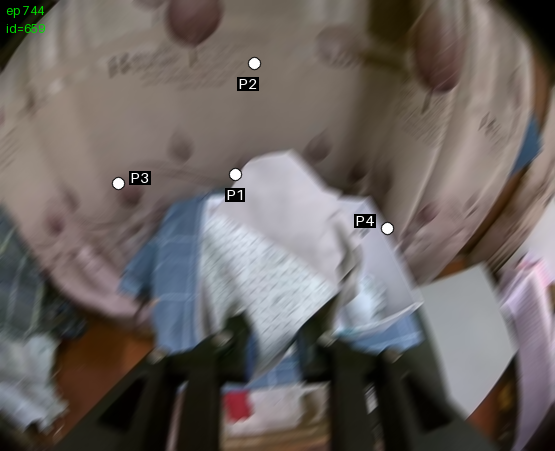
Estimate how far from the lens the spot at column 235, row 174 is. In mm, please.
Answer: Around 496 mm.
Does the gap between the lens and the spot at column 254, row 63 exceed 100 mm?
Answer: yes
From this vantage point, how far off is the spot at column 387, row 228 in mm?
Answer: I'd estimate 443 mm.
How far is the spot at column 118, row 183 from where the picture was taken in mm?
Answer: It's about 378 mm away.
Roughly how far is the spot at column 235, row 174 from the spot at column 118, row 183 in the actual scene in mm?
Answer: Roughly 288 mm in a straight line.
